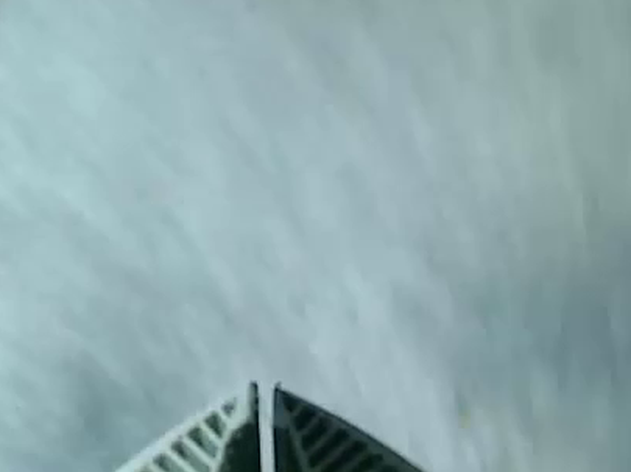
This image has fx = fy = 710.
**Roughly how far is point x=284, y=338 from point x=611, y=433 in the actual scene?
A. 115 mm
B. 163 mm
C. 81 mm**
C. 81 mm

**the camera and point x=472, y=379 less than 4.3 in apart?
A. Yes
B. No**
B. No

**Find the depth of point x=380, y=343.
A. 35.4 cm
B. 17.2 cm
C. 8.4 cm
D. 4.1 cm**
B. 17.2 cm

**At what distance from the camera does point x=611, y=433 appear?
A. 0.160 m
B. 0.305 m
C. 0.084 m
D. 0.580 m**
A. 0.160 m

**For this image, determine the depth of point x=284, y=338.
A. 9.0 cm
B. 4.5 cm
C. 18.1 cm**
C. 18.1 cm

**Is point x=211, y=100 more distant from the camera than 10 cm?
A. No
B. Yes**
B. Yes

